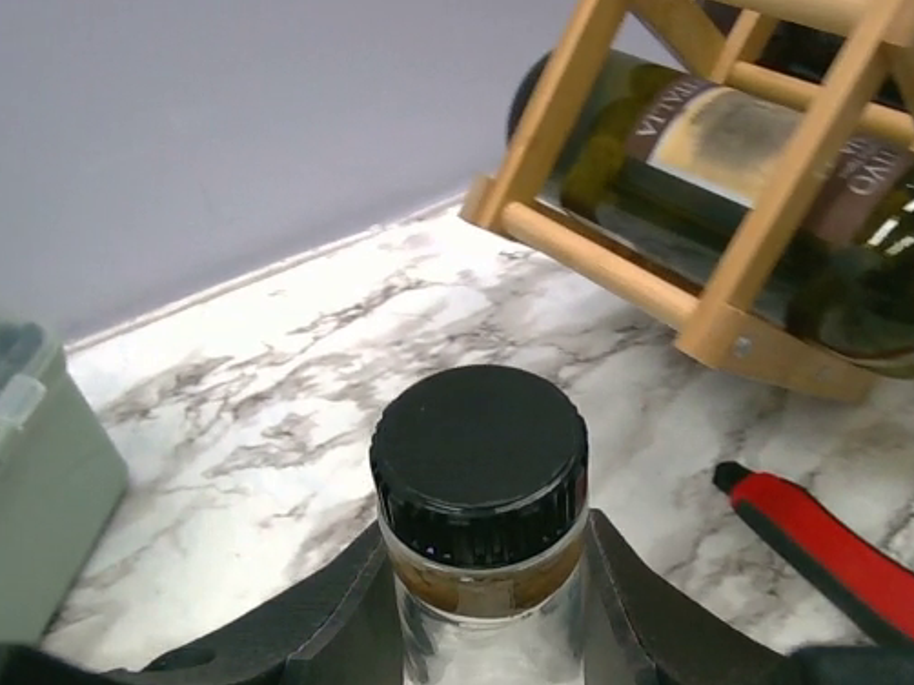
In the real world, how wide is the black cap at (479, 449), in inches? 1.1
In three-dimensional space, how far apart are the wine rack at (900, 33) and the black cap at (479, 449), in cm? 19.2
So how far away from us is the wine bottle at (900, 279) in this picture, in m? 0.236
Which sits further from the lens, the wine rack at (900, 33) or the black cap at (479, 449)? wine rack
